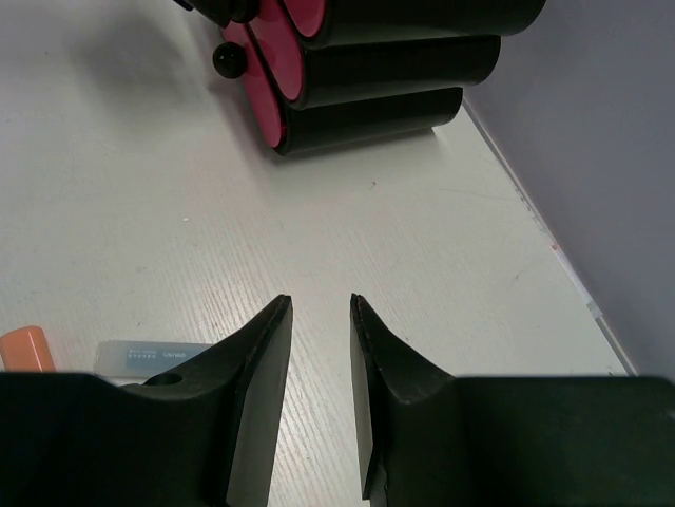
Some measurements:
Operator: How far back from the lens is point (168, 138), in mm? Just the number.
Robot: 357
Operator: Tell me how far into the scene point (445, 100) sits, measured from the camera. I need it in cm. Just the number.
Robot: 40.6
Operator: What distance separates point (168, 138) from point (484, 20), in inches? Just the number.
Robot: 10.8
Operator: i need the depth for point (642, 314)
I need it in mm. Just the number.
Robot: 421
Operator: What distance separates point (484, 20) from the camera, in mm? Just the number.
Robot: 312
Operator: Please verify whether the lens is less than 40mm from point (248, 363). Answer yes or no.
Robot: No
